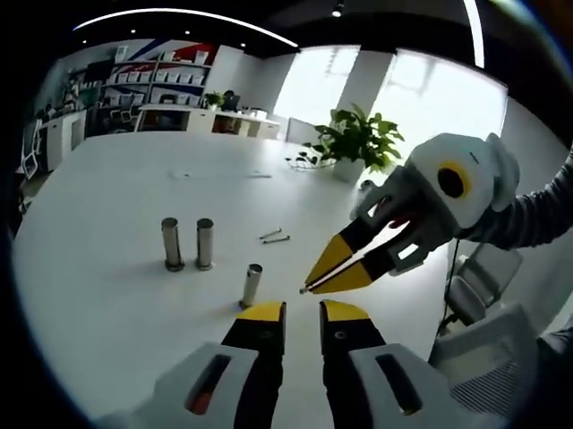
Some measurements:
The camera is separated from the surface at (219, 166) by 0.507 metres.
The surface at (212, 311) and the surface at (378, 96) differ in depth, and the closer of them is the surface at (212, 311).
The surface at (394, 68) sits 1.912 metres from the camera.
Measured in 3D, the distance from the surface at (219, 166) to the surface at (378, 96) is 2.632 metres.
